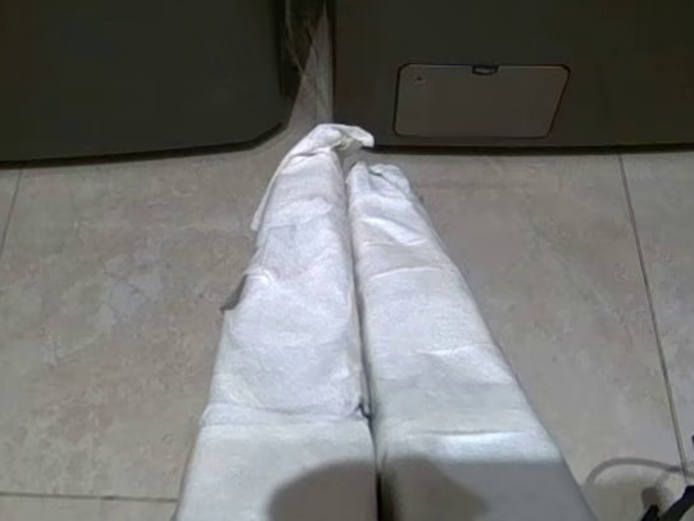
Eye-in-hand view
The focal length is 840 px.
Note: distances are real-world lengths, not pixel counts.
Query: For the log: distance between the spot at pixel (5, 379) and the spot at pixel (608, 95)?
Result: 67.3 cm
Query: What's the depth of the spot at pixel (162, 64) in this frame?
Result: 81.8 cm
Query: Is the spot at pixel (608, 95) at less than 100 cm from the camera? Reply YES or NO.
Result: YES
